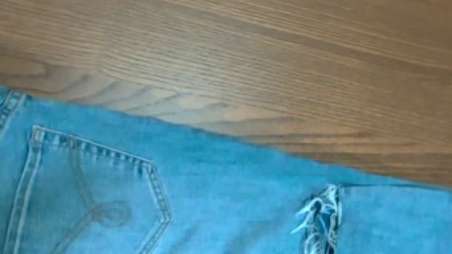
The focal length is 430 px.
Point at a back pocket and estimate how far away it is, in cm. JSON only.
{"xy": [89, 220], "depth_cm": 41.5}
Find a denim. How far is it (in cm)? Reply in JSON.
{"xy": [145, 226], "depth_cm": 43.1}
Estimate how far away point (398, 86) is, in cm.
52.7
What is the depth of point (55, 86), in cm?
40.9
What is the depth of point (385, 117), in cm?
52.0
